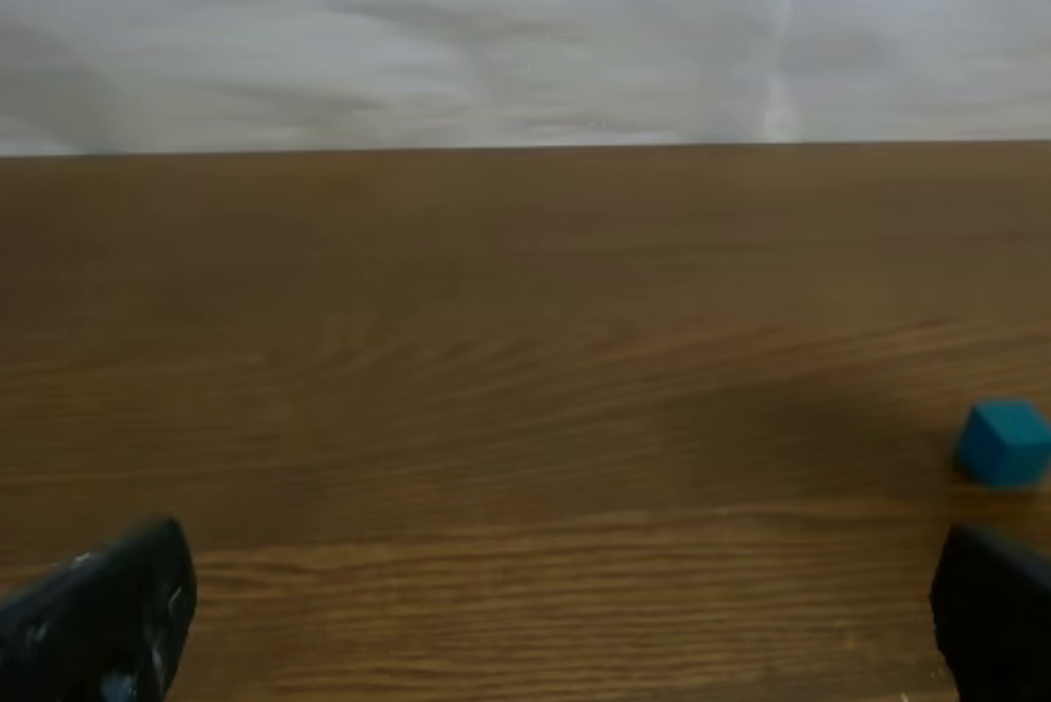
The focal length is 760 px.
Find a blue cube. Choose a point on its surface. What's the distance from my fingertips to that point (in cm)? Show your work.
Where the fingertips would meet: pixel (562, 567), depth ~ 9.6 cm
Blue cube: pixel (1007, 444), depth ~ 31.4 cm
Ahead = object depth - fingertip depth = 31.4 - 9.6 = 21.8 cm
Right of the fingertips ~ 18.6 cm
Down from the fingertips ~ 3.0 cm
Total distance = sqrt(ahead**2 + right**2 + down**2) = sqrt(21.8**2 + 18.6**2 + 3.0**2) = 28.8 cm
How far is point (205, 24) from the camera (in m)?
0.546
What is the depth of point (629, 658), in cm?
25.7
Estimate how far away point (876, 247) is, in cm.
49.9
